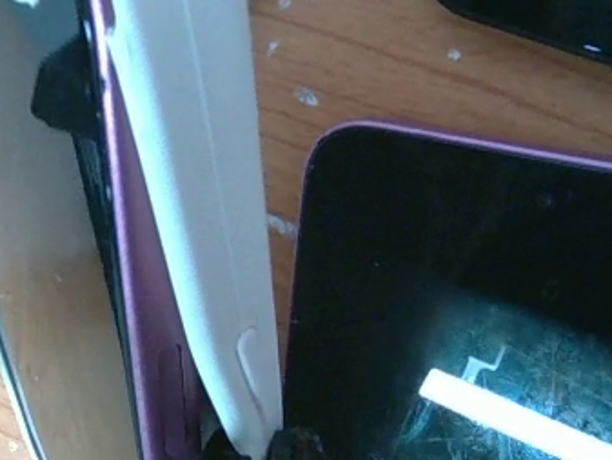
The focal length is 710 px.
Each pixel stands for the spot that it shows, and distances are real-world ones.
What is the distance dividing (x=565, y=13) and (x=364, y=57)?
36 millimetres

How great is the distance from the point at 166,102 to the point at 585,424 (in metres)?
0.090

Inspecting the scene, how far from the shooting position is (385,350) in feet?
0.437

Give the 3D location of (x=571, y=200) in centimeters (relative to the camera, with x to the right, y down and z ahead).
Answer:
(4.1, -0.5, 11.2)

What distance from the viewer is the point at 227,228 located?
0.071m

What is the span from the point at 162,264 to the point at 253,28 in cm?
8.4

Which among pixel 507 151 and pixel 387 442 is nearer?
pixel 507 151

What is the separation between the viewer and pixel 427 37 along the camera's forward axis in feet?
0.413

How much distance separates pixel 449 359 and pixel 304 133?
0.051m

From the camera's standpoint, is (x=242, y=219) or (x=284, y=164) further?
(x=284, y=164)

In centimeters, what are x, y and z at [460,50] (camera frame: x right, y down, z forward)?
(2.6, -3.1, 12.4)

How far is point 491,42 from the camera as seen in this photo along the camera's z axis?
0.121 metres

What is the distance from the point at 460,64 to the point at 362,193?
0.028m

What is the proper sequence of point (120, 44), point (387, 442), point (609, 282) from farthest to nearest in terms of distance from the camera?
1. point (387, 442)
2. point (609, 282)
3. point (120, 44)

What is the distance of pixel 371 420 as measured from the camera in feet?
0.453

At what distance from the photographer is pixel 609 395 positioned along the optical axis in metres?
0.116

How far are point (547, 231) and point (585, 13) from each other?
33mm

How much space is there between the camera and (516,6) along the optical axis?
112 mm

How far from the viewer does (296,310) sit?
141 millimetres

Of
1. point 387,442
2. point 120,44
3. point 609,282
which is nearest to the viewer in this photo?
point 120,44

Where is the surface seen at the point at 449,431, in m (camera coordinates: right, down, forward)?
(0.026, 0.036, 0.131)

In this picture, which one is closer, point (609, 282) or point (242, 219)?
point (242, 219)

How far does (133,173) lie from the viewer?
67 mm
